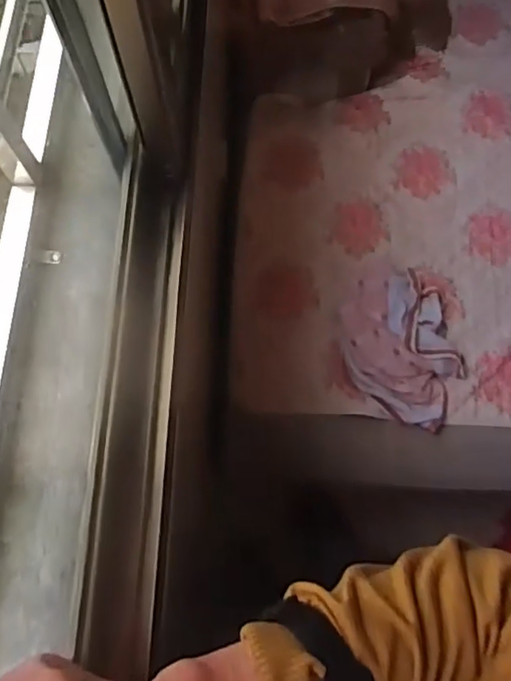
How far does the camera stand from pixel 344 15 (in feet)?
3.922

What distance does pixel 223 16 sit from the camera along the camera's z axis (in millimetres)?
1189

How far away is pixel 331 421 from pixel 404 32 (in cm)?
93.5

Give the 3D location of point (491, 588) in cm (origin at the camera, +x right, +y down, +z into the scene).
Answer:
(13.1, 13.6, 34.5)

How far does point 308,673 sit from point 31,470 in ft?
1.411

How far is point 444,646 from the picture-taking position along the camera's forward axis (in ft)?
1.084

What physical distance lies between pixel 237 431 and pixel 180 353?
0.688 ft

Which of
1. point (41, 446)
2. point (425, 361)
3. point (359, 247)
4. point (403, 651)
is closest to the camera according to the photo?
point (403, 651)

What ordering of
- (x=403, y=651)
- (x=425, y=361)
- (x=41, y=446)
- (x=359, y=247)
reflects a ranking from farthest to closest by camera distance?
(x=359, y=247) → (x=425, y=361) → (x=41, y=446) → (x=403, y=651)

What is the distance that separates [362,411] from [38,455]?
0.620 m

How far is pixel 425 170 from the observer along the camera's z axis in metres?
1.228

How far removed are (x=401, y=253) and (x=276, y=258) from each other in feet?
0.896

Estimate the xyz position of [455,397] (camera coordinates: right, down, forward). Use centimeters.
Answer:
(36.4, 9.7, 109.1)

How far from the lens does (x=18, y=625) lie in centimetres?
59.3

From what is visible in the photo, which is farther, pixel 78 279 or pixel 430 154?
pixel 430 154

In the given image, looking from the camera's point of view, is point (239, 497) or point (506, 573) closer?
point (506, 573)

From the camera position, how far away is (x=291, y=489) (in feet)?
3.645

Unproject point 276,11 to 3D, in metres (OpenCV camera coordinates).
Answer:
(0.046, -0.717, 1.185)

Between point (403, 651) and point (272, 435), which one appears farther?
point (272, 435)

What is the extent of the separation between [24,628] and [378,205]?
953mm

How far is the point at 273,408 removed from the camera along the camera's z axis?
1.080 m

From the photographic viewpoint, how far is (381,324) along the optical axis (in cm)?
109.4

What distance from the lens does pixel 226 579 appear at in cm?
106.9
